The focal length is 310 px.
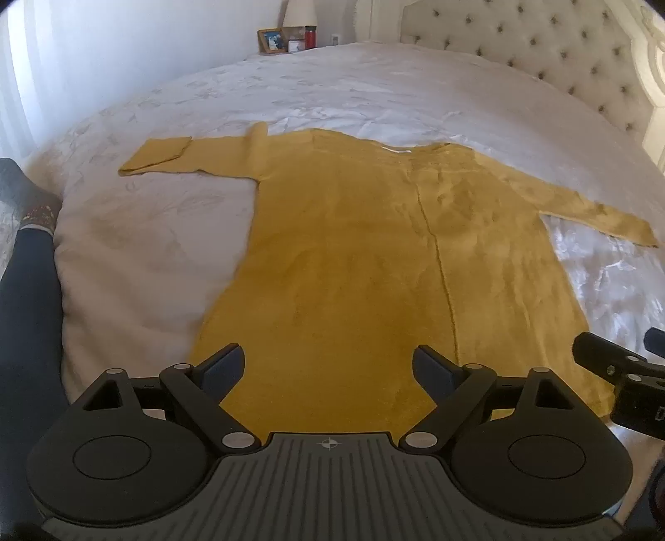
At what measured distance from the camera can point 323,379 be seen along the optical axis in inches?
8.87

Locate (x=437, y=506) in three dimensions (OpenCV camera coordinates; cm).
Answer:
(1.9, 4.1, 4.2)

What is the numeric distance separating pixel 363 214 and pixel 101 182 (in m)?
0.419

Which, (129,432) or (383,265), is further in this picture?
(383,265)

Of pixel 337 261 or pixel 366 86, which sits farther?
pixel 366 86

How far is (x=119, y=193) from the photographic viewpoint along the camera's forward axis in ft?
1.180

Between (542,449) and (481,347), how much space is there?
215mm

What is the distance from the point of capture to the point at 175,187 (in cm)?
37.0

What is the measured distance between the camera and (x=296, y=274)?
287 millimetres

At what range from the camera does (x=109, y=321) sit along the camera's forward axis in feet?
0.771

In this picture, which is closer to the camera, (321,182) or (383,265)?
(383,265)

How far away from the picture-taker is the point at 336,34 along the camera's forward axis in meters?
1.320

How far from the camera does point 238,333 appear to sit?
0.244 metres

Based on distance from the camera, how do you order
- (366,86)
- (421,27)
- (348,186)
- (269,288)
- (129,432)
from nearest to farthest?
1. (129,432)
2. (269,288)
3. (348,186)
4. (366,86)
5. (421,27)

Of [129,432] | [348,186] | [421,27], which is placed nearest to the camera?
[129,432]

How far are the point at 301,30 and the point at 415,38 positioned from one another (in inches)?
23.58

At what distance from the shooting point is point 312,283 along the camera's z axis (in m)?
0.281

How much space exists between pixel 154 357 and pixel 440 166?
1.476 feet

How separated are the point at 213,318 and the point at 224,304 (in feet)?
0.054

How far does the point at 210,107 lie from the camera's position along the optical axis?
56.1 centimetres

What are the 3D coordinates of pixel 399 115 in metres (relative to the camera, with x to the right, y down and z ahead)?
(0.141, -0.346, 0.571)

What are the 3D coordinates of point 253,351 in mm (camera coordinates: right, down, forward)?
(-63, 57, 236)

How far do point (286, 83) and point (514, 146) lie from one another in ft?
1.891
